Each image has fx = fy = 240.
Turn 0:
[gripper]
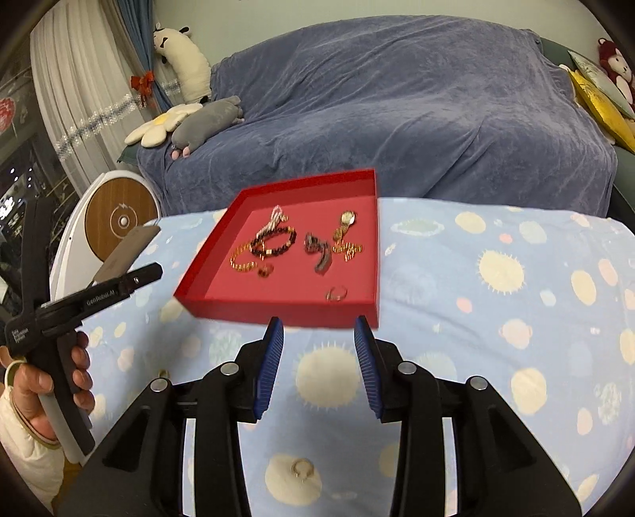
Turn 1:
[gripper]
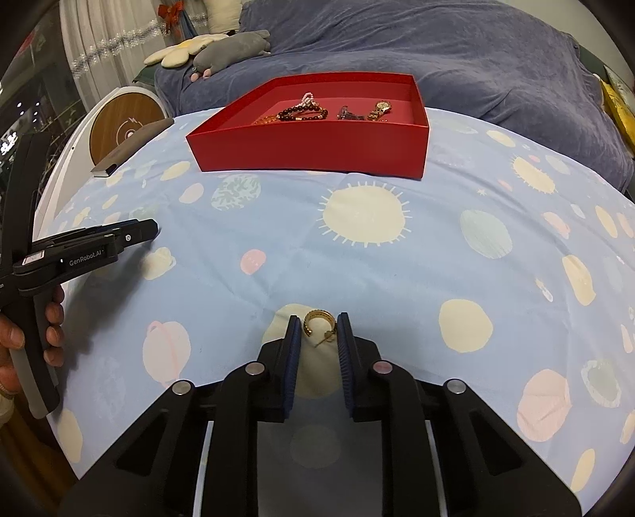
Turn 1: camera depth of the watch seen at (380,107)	28.2 centimeters
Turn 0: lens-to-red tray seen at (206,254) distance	32.8 centimeters
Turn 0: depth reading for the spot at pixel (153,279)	20.1 centimeters
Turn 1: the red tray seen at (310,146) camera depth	19.4 centimeters
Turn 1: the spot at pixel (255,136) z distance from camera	19.8 centimeters
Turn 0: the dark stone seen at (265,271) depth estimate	32.2 centimeters
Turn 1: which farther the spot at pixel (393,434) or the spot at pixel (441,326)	The spot at pixel (441,326)
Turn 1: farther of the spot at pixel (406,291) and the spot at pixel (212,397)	The spot at pixel (406,291)
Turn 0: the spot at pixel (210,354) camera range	24.8 centimeters
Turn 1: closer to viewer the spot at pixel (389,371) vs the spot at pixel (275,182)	The spot at pixel (389,371)
